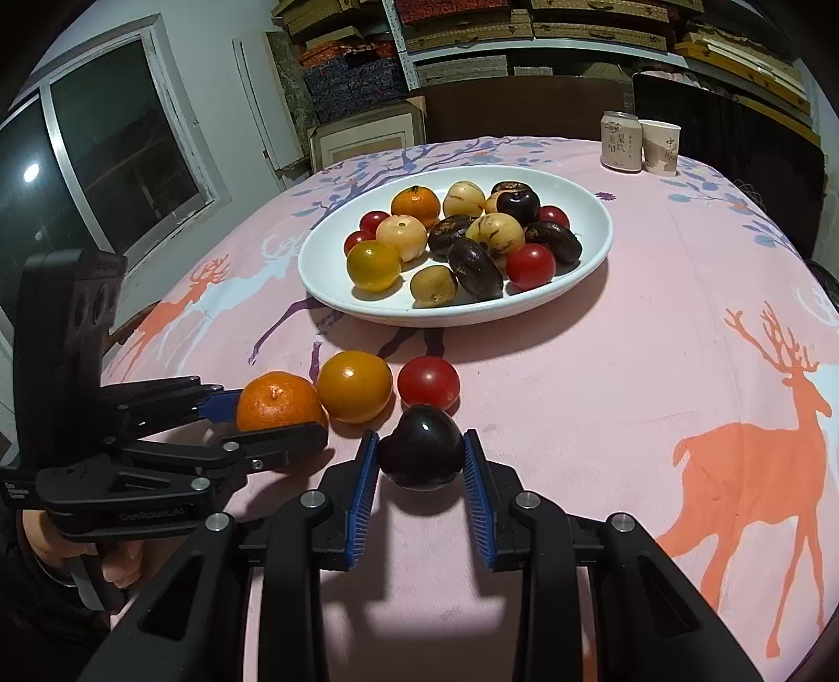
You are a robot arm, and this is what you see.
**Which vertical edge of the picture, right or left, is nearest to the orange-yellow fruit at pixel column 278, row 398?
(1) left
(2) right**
(1) left

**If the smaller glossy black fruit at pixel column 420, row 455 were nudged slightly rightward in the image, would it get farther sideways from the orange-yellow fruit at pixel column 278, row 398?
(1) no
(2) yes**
(2) yes

